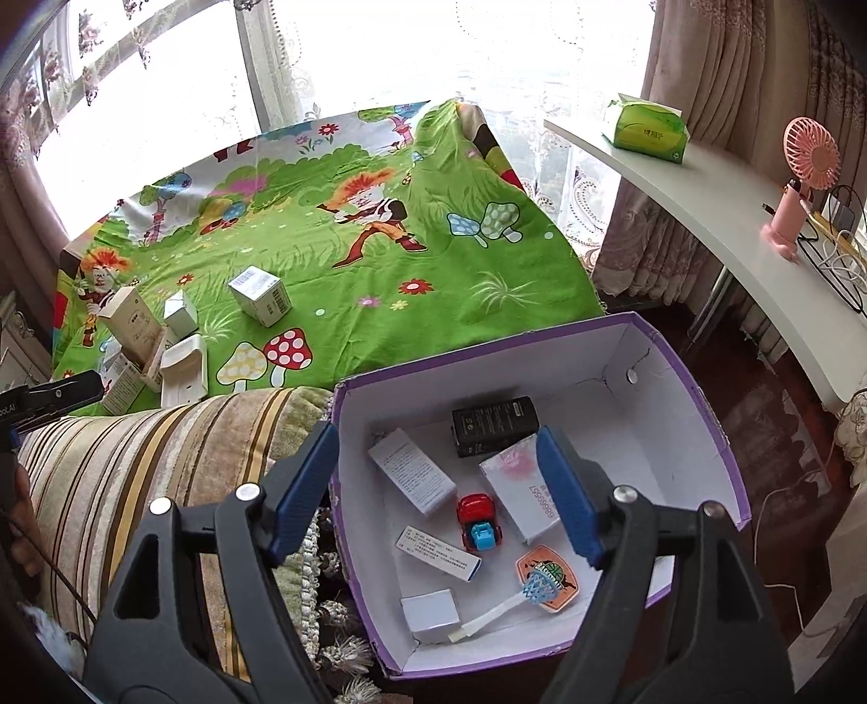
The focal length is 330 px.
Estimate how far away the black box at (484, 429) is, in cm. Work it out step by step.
True span ≈ 8.5 cm
Endpoints: (453, 435), (538, 419)
Span in pixels = √((538 - 453)² + (435 - 419)²) = 86 px
Depth = focal length × true span / span in pixels = 330 × 8.5 / 86 = 32.6 cm
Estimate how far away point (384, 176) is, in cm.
53.0
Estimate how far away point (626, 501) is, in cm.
6.5
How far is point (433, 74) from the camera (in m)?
0.56
